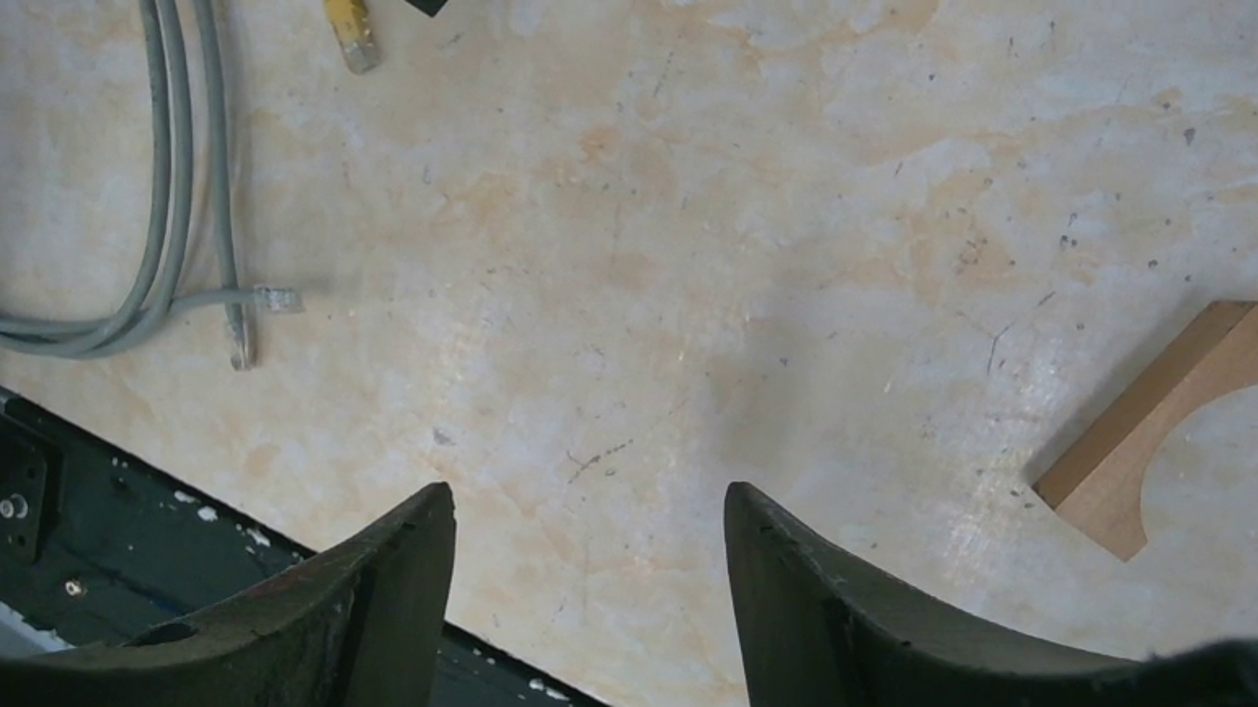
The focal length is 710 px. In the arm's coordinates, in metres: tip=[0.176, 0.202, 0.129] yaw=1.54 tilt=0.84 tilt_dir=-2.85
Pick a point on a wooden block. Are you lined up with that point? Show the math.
Wooden block: at (1234, 351)
Spot straight below the gripper: (699, 426)
Gap right in the image ≈ 0.149 m
Gap up in the image ≈ 0.031 m
Image right, in the arm's axes = (cos(yaw), sin(yaw)) = (cos(1.54), sin(1.54)) = (0.031, 1.000)
Image up, in the arm's axes = (-sin(yaw), cos(yaw)) = (-1.000, 0.031)
Move = gap right × image right + gap up × image up = 0.149 × (0.031, 1.000) + 0.031 × (-1.000, 0.031) = (-0.026, 0.150) m
Target = tip + move = (0.176, 0.202) + (-0.026, 0.150) = (0.150, 0.352) m
Length of the move = √((-0.026)² + 0.150²) = 0.152 m
Lined up (within 0.02 m)? 0.152 ≥ 0.02, so no
